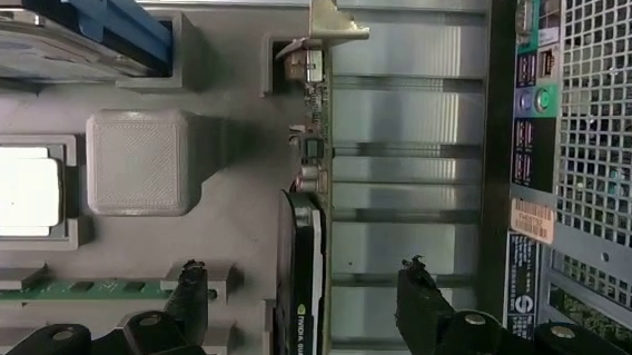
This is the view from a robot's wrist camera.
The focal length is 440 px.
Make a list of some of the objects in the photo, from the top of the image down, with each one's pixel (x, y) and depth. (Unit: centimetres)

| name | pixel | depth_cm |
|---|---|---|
| gray plastic block | [140, 163] | 11.5 |
| gray plastic block | [223, 276] | 24.1 |

